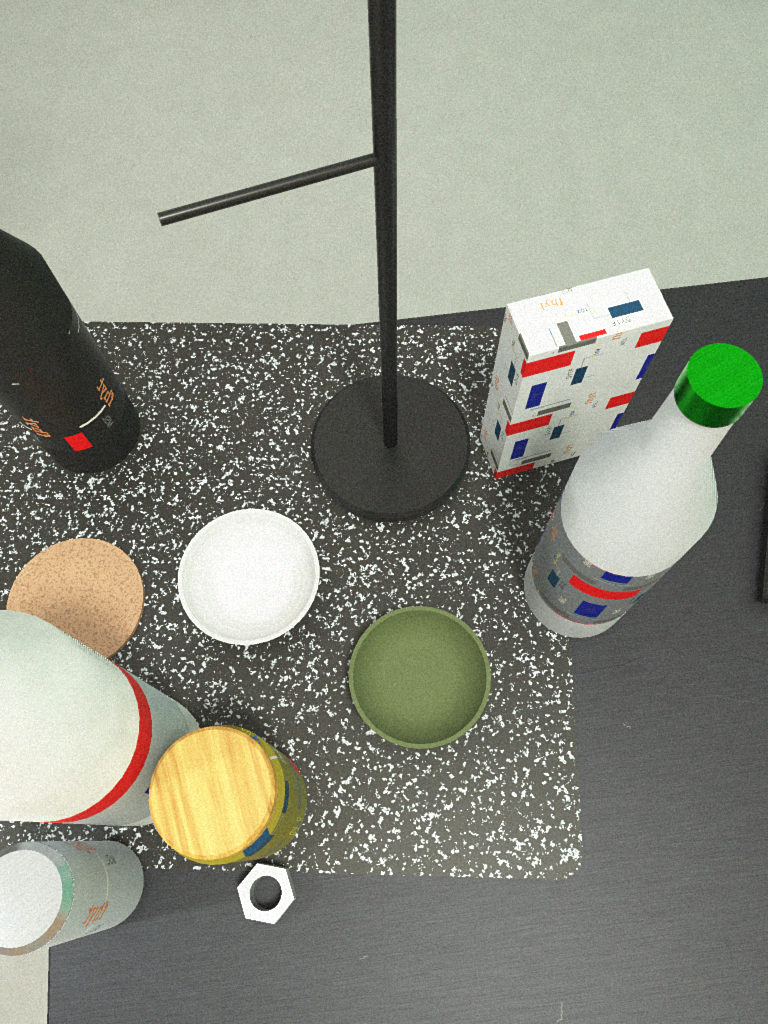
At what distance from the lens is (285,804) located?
0.452 meters

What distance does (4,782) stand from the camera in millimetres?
330

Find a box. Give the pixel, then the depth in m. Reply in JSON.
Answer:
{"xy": [569, 368], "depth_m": 0.508}

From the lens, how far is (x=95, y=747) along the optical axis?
14.59 inches

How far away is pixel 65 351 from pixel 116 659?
22.1 cm

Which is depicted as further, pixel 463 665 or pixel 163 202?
pixel 163 202

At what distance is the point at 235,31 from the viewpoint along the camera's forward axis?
1.985 metres

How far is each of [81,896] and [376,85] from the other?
417mm

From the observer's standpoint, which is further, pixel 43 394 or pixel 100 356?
pixel 100 356

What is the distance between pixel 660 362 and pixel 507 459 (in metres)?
0.175

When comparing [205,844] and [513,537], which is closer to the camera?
[205,844]

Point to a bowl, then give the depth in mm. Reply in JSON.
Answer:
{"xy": [248, 576], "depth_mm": 613}

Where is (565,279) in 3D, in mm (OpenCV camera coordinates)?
(376, -481, 1705)

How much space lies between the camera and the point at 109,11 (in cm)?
201.8

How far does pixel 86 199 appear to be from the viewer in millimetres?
1803

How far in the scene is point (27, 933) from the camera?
41.1cm

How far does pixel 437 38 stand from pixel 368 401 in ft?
5.514

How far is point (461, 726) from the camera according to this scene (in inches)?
21.89

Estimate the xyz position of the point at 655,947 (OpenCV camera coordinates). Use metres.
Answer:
(0.173, 0.277, 0.525)
